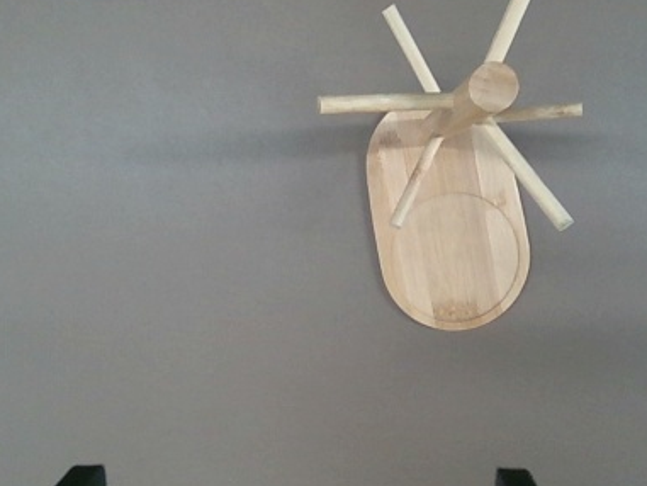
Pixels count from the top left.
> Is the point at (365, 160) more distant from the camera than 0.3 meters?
Yes
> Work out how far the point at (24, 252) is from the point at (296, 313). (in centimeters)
Going straight from the point at (24, 252) to the point at (296, 313) covers 26.6 centimeters.
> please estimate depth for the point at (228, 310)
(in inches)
In camera coordinates, the point at (228, 310) has a depth of 24.8 inches.
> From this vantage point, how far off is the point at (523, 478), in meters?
The distance between the lens and the point at (523, 478) is 0.139 meters.
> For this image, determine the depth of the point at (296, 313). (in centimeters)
Along the camera's viewing axis, the point at (296, 313) is 62.7 centimeters out.
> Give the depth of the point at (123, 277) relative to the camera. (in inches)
Relative to the camera, the point at (123, 277) sits at a depth of 24.9 inches.
